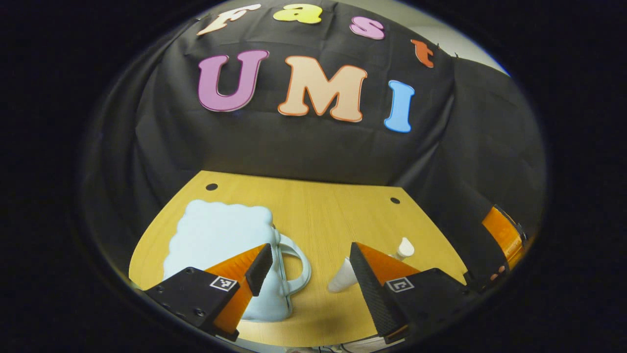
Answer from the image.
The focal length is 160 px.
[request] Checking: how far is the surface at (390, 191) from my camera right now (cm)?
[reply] 76.5
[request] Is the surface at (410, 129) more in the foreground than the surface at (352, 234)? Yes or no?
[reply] no
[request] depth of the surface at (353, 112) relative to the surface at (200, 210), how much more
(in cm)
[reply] 30.9
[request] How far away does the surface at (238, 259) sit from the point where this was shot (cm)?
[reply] 10.1
